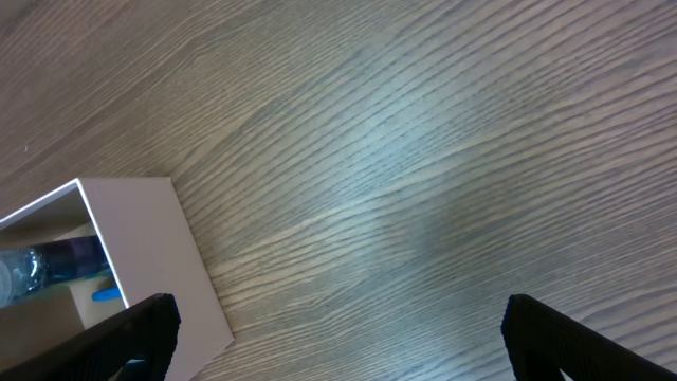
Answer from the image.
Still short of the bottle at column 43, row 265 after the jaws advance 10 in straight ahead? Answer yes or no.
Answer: No.
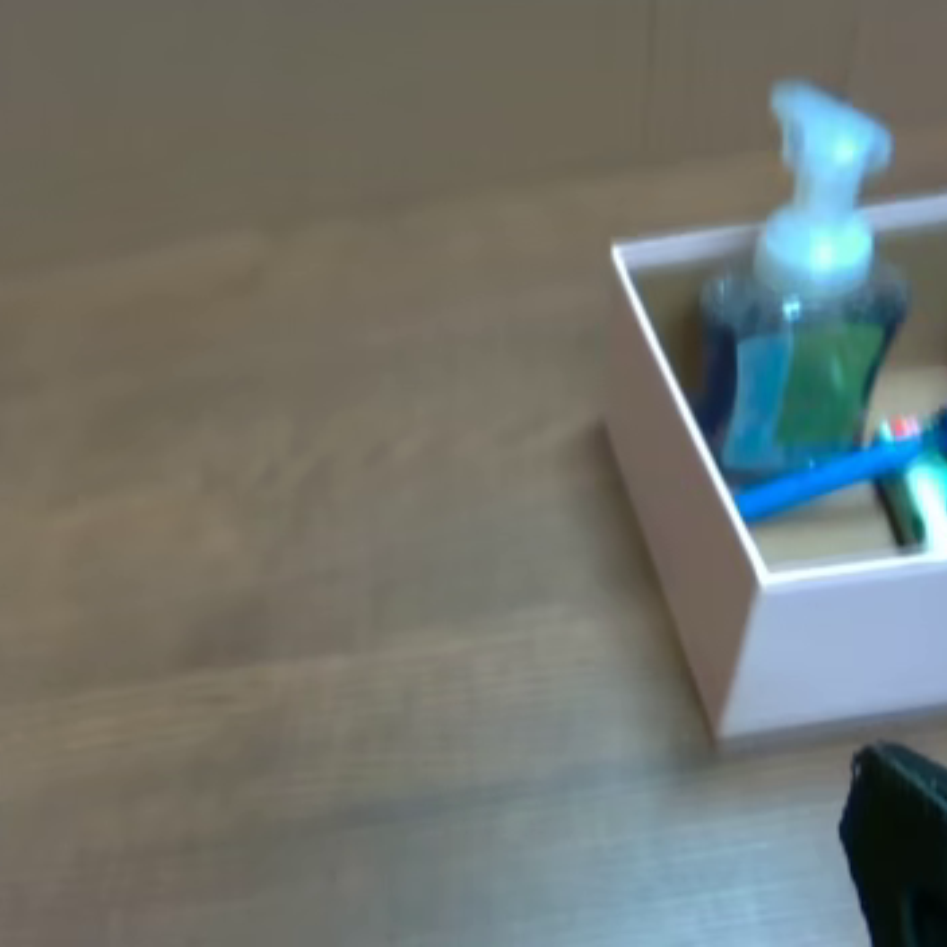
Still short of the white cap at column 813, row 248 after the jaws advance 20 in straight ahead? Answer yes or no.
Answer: No.
